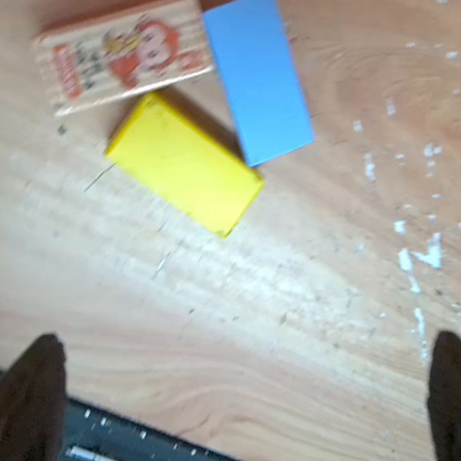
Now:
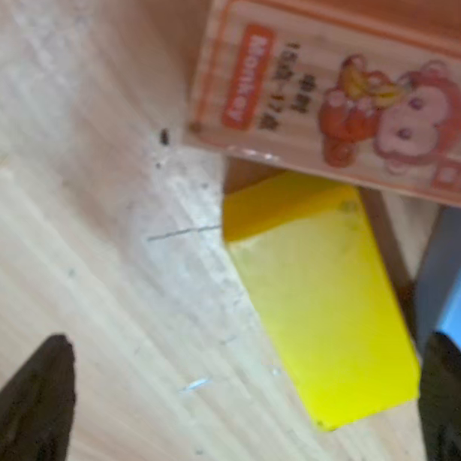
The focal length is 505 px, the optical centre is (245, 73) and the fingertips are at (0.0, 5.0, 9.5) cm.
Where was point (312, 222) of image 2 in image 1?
[139, 122]
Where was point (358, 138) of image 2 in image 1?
[133, 68]
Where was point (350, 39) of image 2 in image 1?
[100, 28]
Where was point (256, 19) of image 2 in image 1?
[55, 43]
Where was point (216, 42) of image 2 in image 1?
[43, 63]
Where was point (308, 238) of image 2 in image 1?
[144, 132]
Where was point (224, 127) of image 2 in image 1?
[70, 98]
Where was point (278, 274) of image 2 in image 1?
[143, 159]
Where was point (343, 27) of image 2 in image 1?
[95, 24]
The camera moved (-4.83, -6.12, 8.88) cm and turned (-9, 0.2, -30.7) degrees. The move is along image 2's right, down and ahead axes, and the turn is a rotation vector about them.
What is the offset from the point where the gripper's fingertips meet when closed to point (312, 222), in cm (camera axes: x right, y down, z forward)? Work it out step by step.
Same point in image 1: (139, 122)
Lens distortion: small
Without the rotation = (139, 122) rotated by (9, -0.2, 30.7) degrees = (147, -16)
Shift in y = -16 − 222 = -238 px
Pixels from centre = -16 − 73 = -89 px
Depth = (focal length × move down − pixels from centre × move ahead) / shift = (505 × (-6.12) − (-89) × 8.88) / (-238) = (-3090.6 − (-790.32)) / (-238) = -2300.28 / (-238) = 9.7 cm
Right of the camera ≈ 1.3 cm
Down from the camera ≈ 2.7 cm
From the fingertips = (right, down, depth) − fingertips = (1.3, 2.7, 9.7) − (0.0, 5.0, 9.5) = (1.3, -2.3, 0.2) cm
If I closed now, would that point be between the fingertips? no
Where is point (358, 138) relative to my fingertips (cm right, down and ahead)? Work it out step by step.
Same point in image 1: (133, 68)
Lens distortion: small
Without the rotation = (133, 68) rotated by (9, -0.2, 30.7) degrees = (168, -67)
Shift in y = -67 − 138 = -205 px
Pixels from centre = -67 − 73 = -140 px
Depth = (focal length × move down − pixels from centre × move ahead) / shift = (505 × (-6.12) − (-140) × 8.88) / (-205) = (-3090.6 − (-1243.2)) / (-205) = -1847.4 / (-205) = 9.0 cm
Right of the camera = (x − centre x) × depth / focal length = (358 − 245) × 9.0 / 505 = 2.0 cm
Down from the camera = (y − centre y) × depth / focal length = (138 − 73) × 9.0 / 505 = 1.2 cm
From the fingertips = (right, down, depth) − fingertips = (2.0, 1.2, 9.0) − (0.0, 5.0, 9.5) = (2.0, -3.8, -0.5) cm
If I closed now, would that point be between the fingertips? no
